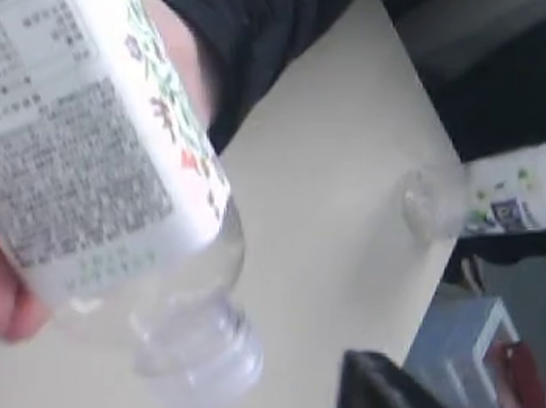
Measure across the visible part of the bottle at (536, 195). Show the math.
Physical size: about 6.1 cm
Edge pixels: (528, 147), (542, 230)
Size in pixels = sqrt((542 - 528)^2 + (230 - 147)^2) = 84 px
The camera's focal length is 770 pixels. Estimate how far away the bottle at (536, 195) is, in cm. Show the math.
Distance from the camera = focal length * physical size / size in pixels = 770 * 6.1 / 84 = 55.9 cm
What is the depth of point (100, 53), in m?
0.15
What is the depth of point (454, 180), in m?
0.60
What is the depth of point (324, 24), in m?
0.41
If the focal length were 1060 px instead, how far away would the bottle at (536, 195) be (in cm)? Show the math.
Distance from the camera = focal length * physical size / size in pixels = 1060 * 6.1 / 84 = 77.0 cm
